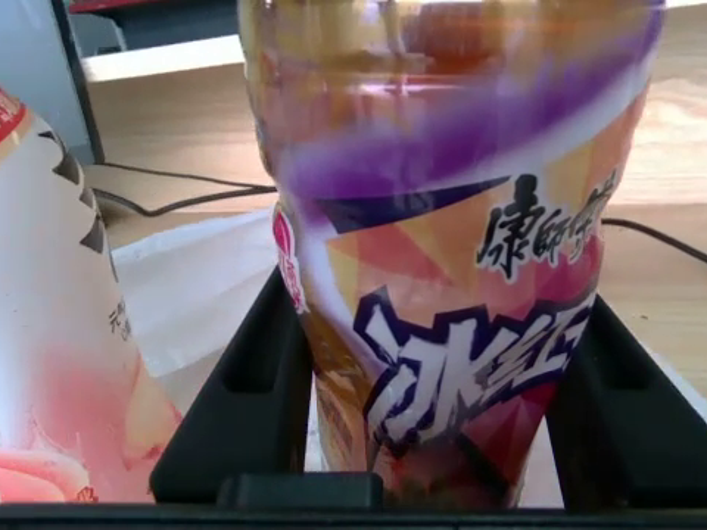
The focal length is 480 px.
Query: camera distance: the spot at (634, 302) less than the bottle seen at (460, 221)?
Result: No.
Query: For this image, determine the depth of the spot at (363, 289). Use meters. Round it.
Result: The z-distance from the camera to the spot at (363, 289) is 0.07m.
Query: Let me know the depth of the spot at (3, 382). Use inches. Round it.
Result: The spot at (3, 382) sits 5in from the camera.
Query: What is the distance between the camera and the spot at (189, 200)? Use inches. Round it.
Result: The range from the camera to the spot at (189, 200) is 20in.
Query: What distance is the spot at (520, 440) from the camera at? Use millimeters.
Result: The depth of the spot at (520, 440) is 89mm.
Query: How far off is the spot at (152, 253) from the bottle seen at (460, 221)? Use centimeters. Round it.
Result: The distance separating the bottle seen at (460, 221) and the spot at (152, 253) is roughly 21cm.
